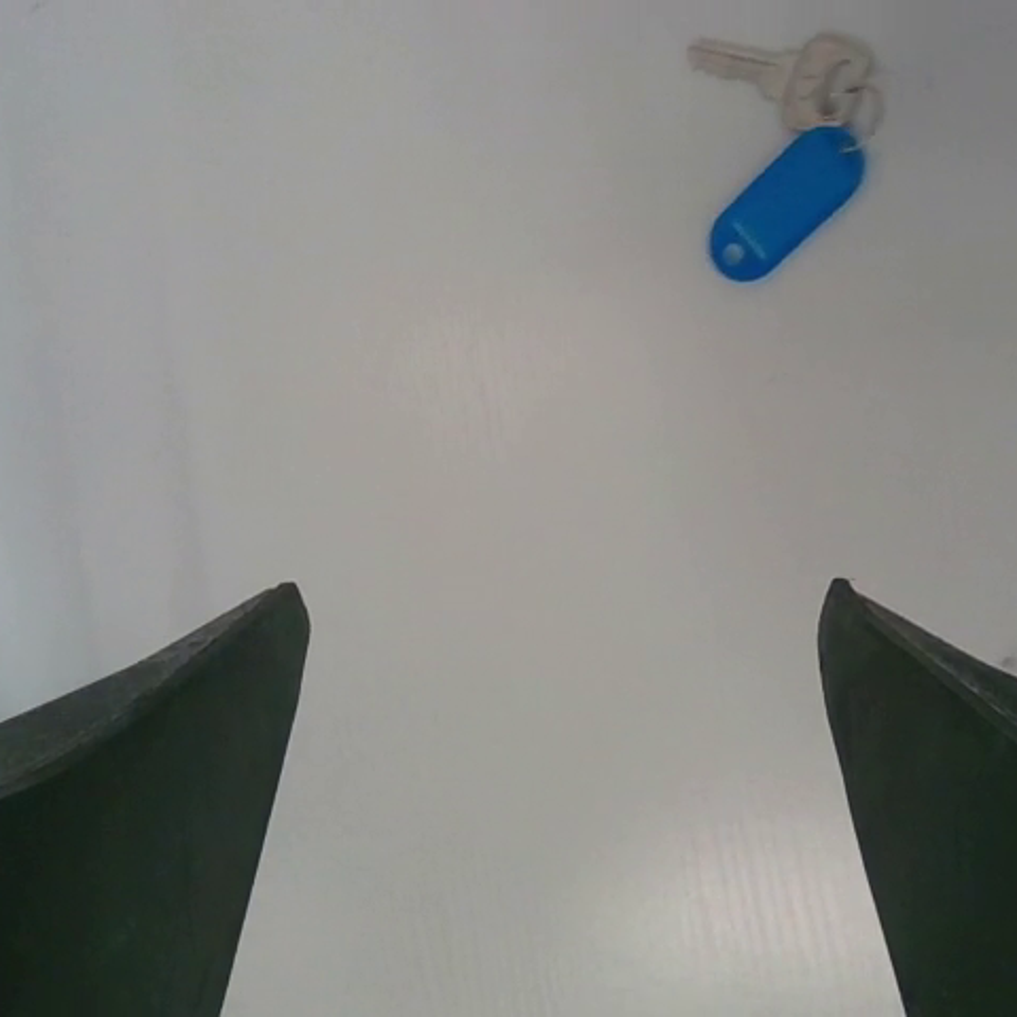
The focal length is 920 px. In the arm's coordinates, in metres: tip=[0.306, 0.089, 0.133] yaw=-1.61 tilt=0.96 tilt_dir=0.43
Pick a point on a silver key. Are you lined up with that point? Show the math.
Silver key: pixel (808, 79)
Where the gripper would land if lowered vertically: (806, 543)
Offset right in the image ≈ -0.001 m
Offset up in the image ≈ 0.126 m
Image right, in the arm's axes = (cos(yaw), sin(yaw)) = (cos(-1.61), sin(-1.61)) = (-0.039, -0.999)
Image up, in the arm's axes = (-sin(yaw), cos(yaw)) = (0.999, -0.039)
Move = offset right · image right + offset up · image up = -0.001 · (-0.039, -0.999) + 0.126 · (0.999, -0.039) = (0.126, -0.004) m
Goal = tip + move = (0.306, 0.089) + (0.126, -0.004) = (0.432, 0.085) m
Length of the move = √(0.126² + (-0.004)²) = 0.126 m
Lined up (within 0.02 m)? 0.126 ≥ 0.02, so no
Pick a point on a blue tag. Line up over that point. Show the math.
Blue tag: pixel (801, 189)
Where the gripper would land if lowered vertically: (806, 543)
Offset right in the image ≈ 0.000 m
Offset up in the image ≈ 0.095 m
Image right, in the arm's axes = (cos(yaw), sin(yaw)) = (cos(-1.61), sin(-1.61)) = (-0.039, -0.999)
Image up, in the arm's axes = (-sin(yaw), cos(yaw)) = (0.999, -0.039)
Move = offset right · image right + offset up · image up = 0.000 · (-0.039, -0.999) + 0.095 · (0.999, -0.039) = (0.095, -0.004) m
Goal = tip + move = (0.306, 0.089) + (0.095, -0.004) = (0.401, 0.085) m
Length of the move = √(0.095² + (-0.004)²) = 0.095 m
Lined up to begin with (within 0.02 m)? 0.095 ≥ 0.02, so no
